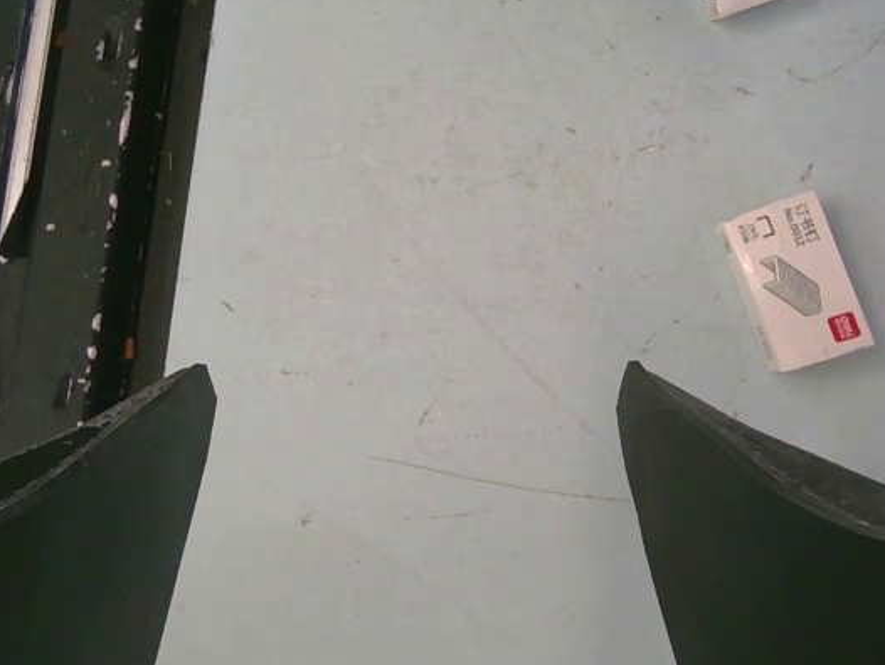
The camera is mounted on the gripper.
**Question:** For alignment with the white box at x=788, y=266, is a rightward move of the end effector required? (yes/no)
**Answer:** Yes

**Question:** Find the distance between the white box at x=788, y=266 and the camera. (in inches)
**Answer:** ~9.3 inches

